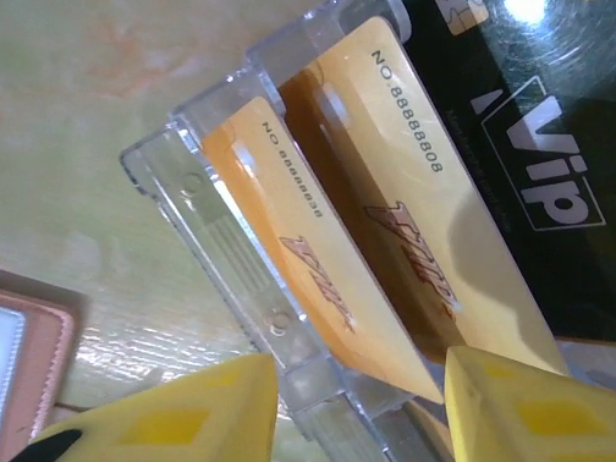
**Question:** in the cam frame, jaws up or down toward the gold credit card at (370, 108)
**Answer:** Up

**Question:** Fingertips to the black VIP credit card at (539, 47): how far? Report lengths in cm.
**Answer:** 6.8 cm

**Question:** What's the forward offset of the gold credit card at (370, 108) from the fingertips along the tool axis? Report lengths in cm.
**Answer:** 2.2 cm

